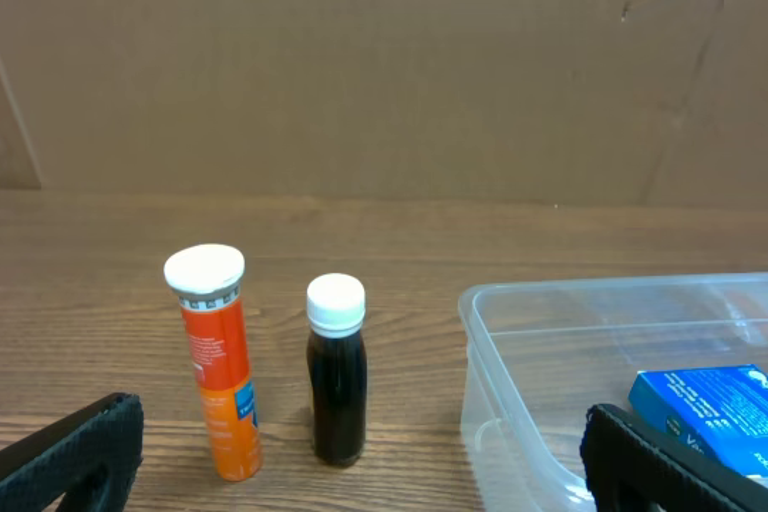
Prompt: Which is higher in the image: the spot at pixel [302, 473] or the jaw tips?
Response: The jaw tips

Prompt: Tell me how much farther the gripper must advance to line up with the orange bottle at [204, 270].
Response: 10 cm

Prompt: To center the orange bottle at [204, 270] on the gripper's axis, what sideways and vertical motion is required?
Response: Left 7 cm, then down 2 cm

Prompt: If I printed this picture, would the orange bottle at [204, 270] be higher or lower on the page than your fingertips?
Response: Higher

